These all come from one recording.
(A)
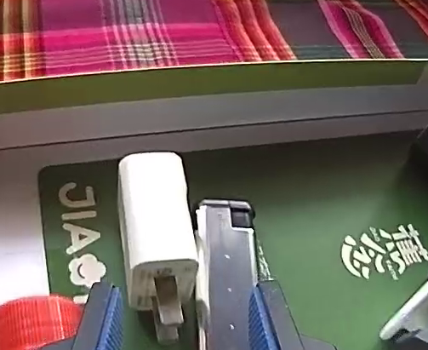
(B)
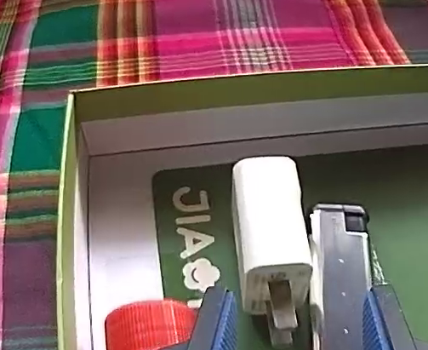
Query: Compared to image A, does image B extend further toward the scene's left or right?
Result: Left.
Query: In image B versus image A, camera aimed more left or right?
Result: Left.
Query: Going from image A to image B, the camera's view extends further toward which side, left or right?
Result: Left.
